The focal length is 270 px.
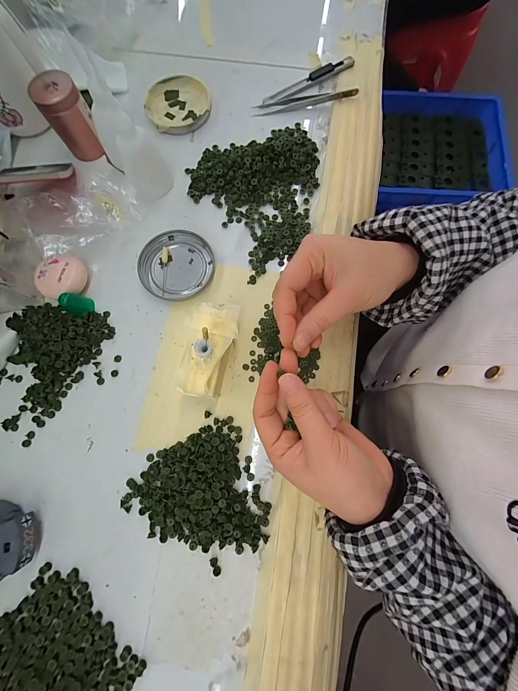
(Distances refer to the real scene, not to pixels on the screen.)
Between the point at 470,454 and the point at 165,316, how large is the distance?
0.913ft

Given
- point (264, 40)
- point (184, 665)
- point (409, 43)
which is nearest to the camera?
point (184, 665)

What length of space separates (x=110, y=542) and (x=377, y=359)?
0.381 m

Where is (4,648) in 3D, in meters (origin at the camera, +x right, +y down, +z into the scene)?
(-0.207, 0.246, 0.218)

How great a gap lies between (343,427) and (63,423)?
0.263 meters

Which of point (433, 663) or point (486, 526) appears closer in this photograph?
point (486, 526)

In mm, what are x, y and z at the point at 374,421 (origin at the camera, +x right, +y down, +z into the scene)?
(144, 95, 334)

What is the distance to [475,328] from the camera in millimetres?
201

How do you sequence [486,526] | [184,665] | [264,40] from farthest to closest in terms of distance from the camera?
[264,40]
[184,665]
[486,526]

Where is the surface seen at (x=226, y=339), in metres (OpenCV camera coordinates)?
(-0.029, -0.005, 0.242)

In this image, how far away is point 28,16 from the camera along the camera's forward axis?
11.48 inches

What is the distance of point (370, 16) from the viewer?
0.367 metres

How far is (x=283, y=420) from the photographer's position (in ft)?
0.711

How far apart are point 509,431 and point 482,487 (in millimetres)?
38

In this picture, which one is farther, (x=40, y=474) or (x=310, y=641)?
(x=40, y=474)

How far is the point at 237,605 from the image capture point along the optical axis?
22.7cm

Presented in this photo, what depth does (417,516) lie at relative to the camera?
16.5 centimetres

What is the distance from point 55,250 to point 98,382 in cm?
13.8

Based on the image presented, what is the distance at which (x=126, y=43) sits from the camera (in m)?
0.351

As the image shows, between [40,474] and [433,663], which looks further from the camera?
[40,474]

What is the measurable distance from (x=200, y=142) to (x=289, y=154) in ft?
0.378

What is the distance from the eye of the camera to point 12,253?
28.3cm

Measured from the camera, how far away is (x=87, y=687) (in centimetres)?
21.1
